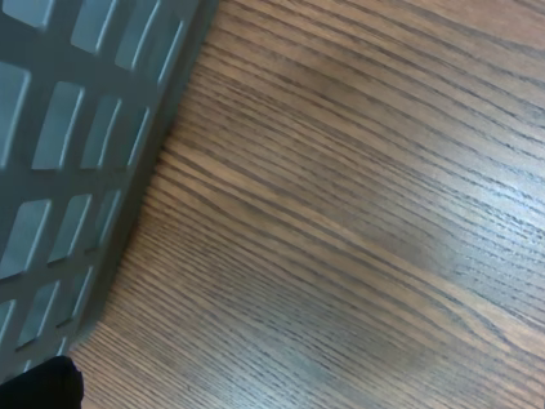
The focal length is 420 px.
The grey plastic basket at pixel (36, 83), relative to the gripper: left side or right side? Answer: left
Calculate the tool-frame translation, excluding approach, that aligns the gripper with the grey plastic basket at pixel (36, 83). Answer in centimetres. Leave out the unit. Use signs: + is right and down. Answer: -6.9, -6.0
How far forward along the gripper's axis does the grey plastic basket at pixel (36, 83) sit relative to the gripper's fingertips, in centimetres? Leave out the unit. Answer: 4.4
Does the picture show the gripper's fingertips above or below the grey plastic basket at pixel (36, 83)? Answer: below
